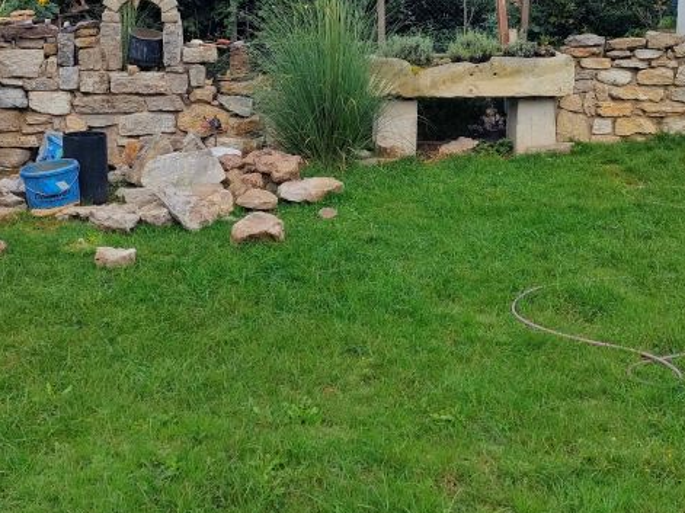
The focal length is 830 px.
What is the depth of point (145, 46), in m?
7.31
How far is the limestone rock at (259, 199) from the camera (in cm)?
573.0
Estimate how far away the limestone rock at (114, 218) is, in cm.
535.9
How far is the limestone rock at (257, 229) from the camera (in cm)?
489.8
